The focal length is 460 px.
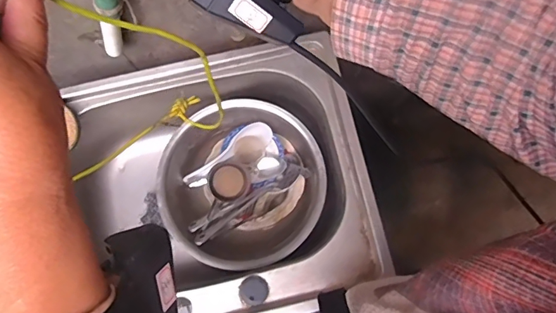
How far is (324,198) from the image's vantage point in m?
0.770

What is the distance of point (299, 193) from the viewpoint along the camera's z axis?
2.718 ft

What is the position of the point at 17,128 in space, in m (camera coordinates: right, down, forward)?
(-0.112, -0.012, 0.197)

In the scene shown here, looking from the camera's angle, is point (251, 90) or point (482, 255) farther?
point (251, 90)

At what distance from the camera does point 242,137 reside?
82.5 cm

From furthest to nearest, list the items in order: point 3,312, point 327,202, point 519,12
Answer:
point 327,202
point 519,12
point 3,312

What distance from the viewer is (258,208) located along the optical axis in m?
0.845

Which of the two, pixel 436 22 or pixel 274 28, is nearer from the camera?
pixel 436 22

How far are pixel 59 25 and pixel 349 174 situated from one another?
479 mm

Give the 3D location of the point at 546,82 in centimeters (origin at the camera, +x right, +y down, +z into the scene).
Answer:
(14.9, -4.1, 25.4)

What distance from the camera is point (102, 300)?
21.6cm

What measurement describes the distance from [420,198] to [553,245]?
121.7 centimetres

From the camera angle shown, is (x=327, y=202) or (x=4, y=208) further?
(x=327, y=202)

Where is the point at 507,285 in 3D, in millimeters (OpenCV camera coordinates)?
(129, 73, 259)

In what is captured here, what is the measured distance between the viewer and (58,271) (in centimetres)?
20.0

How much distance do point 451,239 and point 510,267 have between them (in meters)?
1.240

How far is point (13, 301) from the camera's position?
0.628 ft

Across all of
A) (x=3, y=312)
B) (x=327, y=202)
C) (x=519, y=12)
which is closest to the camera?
(x=3, y=312)

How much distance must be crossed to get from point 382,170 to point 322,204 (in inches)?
28.52

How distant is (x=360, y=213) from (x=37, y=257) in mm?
537

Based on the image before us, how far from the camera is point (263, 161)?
0.823 meters

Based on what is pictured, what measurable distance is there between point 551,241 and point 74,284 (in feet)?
0.833

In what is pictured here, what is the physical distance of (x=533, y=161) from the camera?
301 millimetres
